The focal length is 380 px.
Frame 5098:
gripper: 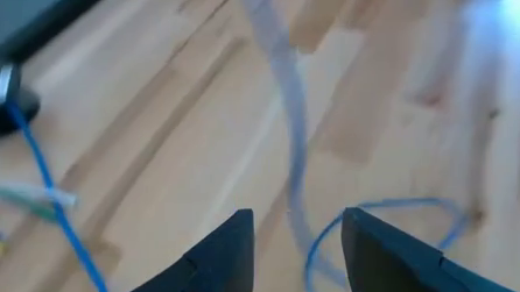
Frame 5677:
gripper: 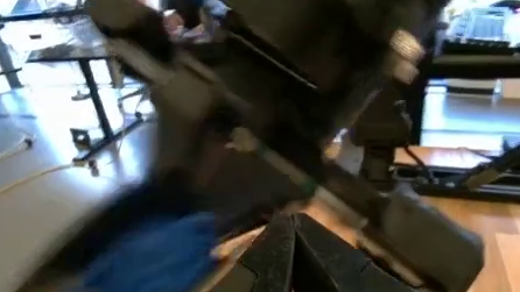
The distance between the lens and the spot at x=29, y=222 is 234 cm.
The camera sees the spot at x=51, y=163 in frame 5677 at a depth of 306 cm.
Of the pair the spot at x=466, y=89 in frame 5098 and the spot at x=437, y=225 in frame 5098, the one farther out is the spot at x=466, y=89 in frame 5098.
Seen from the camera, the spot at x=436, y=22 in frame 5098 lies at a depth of 40 cm.
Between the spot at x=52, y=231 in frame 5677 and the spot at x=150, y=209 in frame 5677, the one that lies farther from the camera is the spot at x=52, y=231 in frame 5677.
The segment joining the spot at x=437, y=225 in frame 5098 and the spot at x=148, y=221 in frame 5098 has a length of 20 cm.
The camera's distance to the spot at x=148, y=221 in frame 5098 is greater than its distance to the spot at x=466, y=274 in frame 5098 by 20 cm.
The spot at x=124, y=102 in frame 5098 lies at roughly 35 cm from the camera.
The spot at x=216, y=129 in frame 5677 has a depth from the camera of 14 cm.
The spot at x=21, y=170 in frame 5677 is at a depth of 300 cm.
